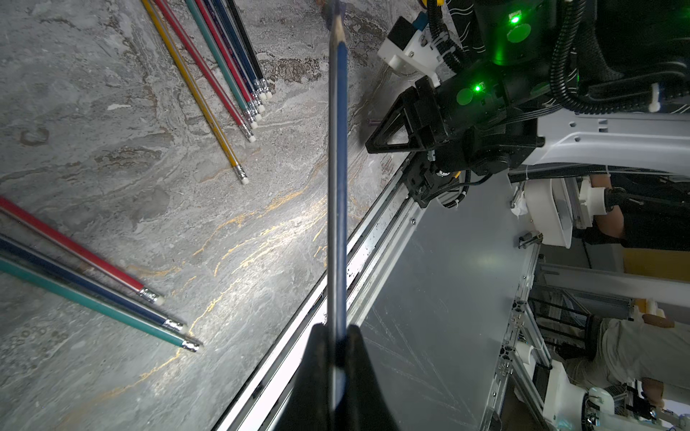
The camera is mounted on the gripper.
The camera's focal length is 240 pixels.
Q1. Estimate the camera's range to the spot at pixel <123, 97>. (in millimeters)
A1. 192

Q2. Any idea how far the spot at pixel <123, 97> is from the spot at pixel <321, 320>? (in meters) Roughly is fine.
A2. 0.28

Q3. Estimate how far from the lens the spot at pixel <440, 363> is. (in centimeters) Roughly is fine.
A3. 42

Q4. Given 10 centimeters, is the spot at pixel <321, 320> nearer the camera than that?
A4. no

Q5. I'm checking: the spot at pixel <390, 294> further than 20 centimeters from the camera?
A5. yes

